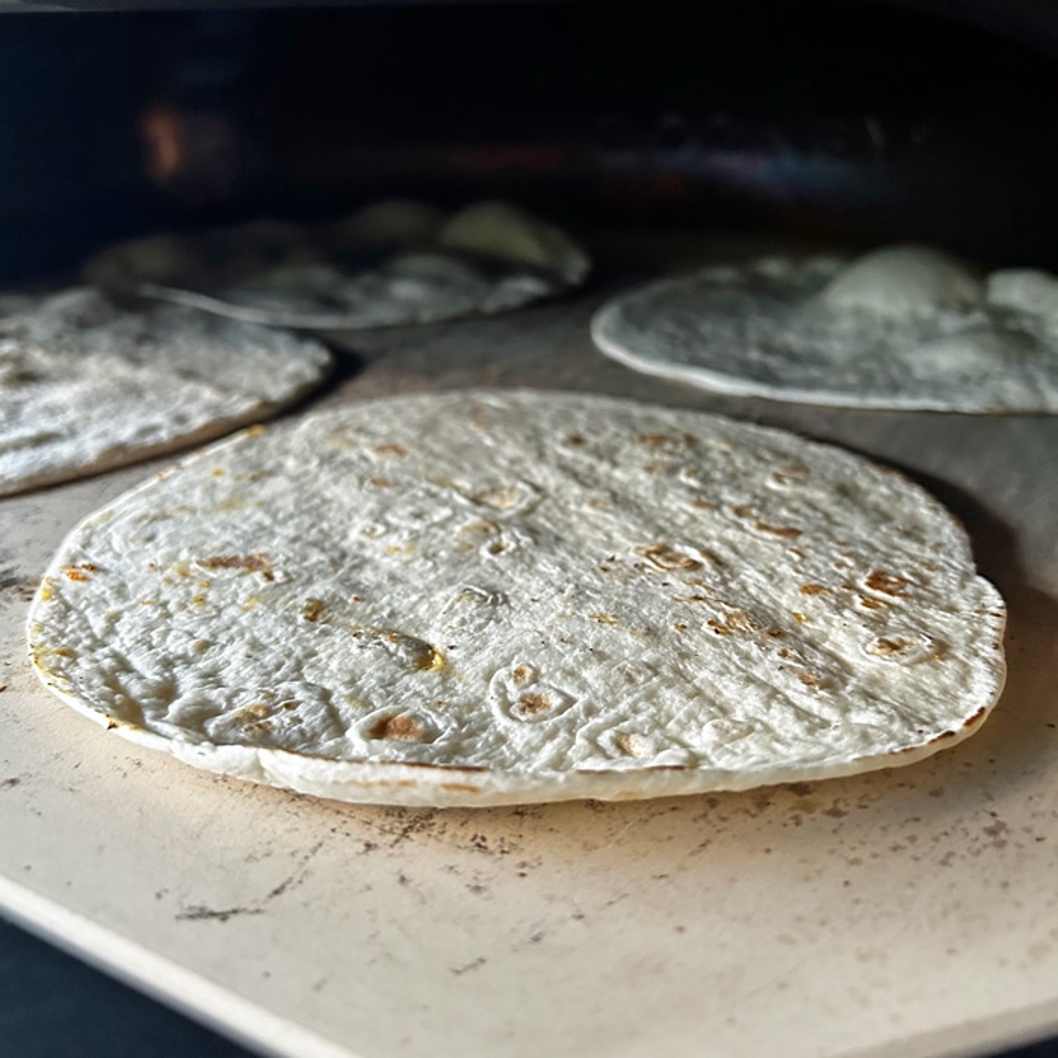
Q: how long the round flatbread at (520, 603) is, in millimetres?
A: I'd put the round flatbread at (520, 603) at 195 mm.
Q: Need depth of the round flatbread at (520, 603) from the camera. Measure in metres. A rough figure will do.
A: 0.38 m, roughly.
